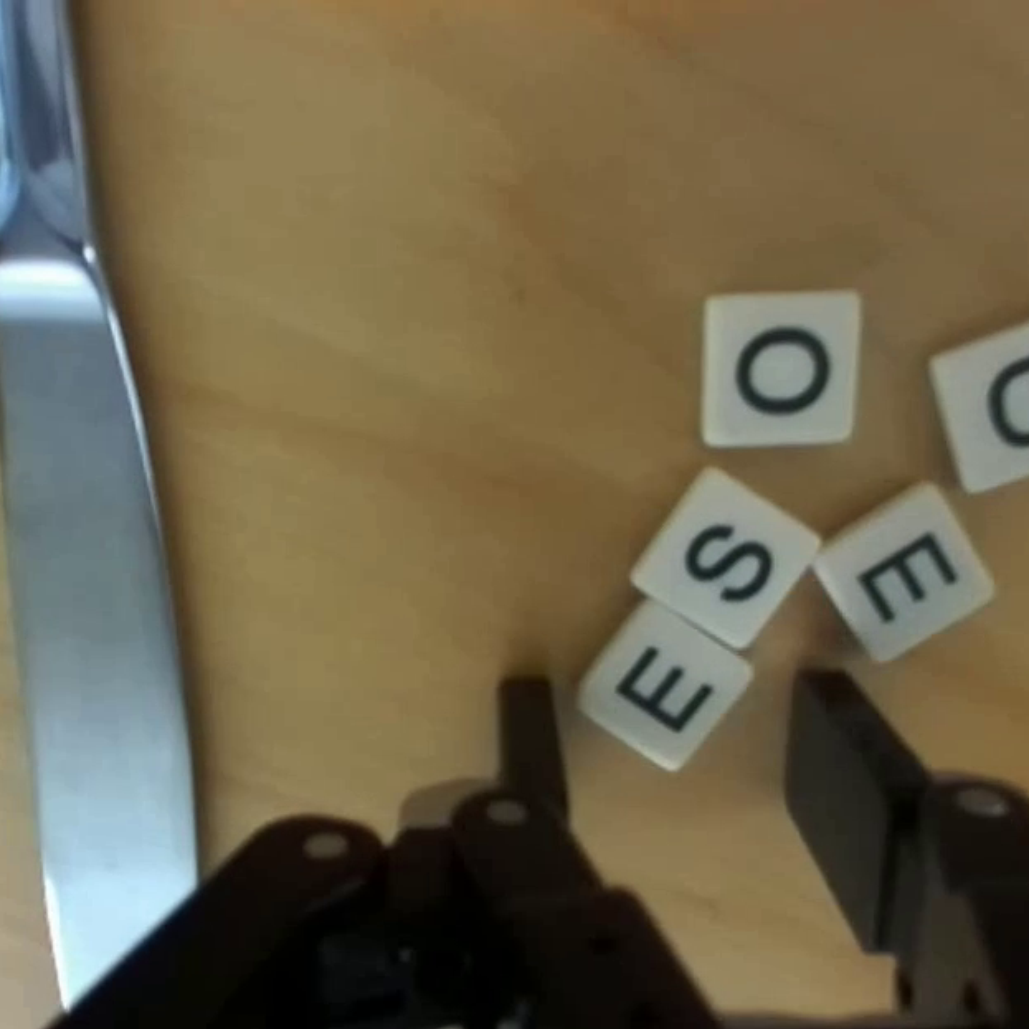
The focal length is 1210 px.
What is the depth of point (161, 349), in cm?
15.0
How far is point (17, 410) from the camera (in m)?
0.15
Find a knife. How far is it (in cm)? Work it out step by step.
Location: (78, 481)
Edges: (5, 504), (153, 487)
Size in the image = sqrt((153 - 5)^2 + (504 - 487)^2) = 149 px
Real size: about 1.9 cm
Distance = focal length * real size / size in the image = 1210 * 1.9 / 149 = 15.4 cm
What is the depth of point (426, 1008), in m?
0.12
